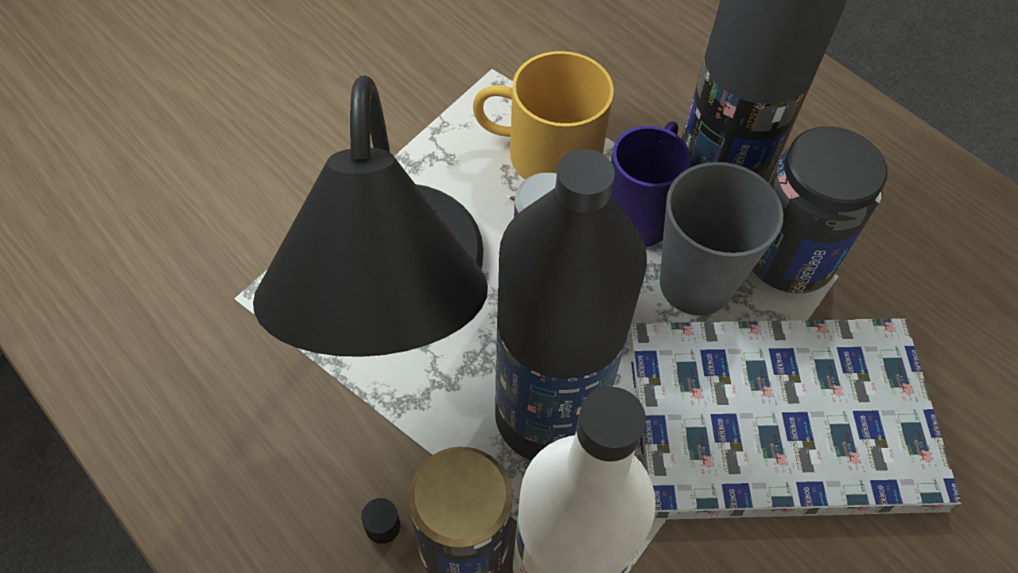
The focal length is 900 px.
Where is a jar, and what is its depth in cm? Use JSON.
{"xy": [821, 206], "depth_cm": 69.5}
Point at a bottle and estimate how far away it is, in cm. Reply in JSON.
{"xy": [563, 302], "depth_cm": 50.8}
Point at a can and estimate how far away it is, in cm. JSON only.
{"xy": [461, 512], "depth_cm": 56.8}
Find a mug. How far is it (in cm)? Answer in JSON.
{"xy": [651, 165], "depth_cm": 81.7}
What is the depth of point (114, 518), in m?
1.43
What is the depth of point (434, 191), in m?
0.83
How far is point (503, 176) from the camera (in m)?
0.86
